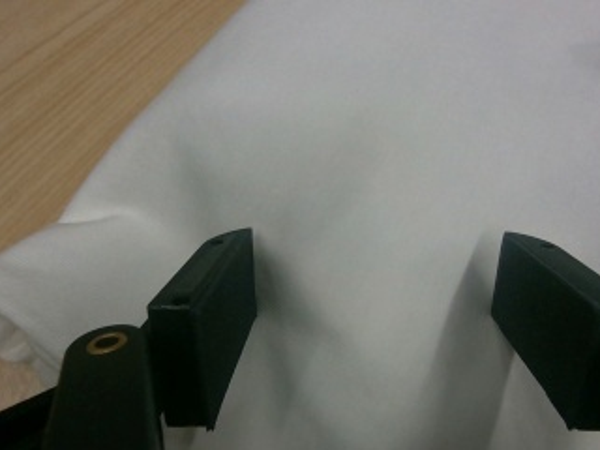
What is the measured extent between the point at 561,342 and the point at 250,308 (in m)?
0.06

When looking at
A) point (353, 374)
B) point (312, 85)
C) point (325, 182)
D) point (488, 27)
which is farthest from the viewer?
point (488, 27)

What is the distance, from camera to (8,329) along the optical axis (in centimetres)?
9.5

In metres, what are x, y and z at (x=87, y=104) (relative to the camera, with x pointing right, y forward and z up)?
(-0.071, 0.143, 0.041)

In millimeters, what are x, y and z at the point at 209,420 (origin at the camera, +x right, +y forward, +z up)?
(-15, 70, -33)

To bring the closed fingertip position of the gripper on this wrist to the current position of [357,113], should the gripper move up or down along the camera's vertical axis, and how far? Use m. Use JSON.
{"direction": "up", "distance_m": 0.041}

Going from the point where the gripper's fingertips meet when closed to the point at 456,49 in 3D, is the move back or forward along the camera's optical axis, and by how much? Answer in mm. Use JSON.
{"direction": "forward", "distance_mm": 27}

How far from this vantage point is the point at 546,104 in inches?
4.88

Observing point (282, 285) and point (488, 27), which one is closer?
point (282, 285)

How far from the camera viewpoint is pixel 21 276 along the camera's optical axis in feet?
0.30

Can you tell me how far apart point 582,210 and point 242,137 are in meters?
0.09

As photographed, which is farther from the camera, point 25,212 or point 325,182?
point 25,212

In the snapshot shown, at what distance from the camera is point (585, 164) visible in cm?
11.0

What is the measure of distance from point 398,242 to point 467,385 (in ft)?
0.11

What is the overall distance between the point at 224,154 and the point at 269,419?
6.5 centimetres

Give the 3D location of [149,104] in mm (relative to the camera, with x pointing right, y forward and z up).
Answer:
(-48, 134, 39)

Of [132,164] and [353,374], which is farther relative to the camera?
[132,164]

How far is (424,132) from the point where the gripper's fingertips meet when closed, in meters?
0.04

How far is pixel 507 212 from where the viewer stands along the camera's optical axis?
10.1 cm

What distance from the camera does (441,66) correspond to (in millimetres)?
134

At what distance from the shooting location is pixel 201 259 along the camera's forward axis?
83 millimetres

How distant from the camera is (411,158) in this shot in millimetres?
112

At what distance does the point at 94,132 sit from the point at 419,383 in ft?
0.41

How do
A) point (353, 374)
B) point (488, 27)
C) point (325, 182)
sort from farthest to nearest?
1. point (488, 27)
2. point (325, 182)
3. point (353, 374)

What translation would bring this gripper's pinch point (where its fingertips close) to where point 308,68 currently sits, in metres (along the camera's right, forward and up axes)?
(-0.017, 0.019, 0.058)

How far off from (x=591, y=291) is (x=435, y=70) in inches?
3.68

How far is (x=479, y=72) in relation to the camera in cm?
13.3
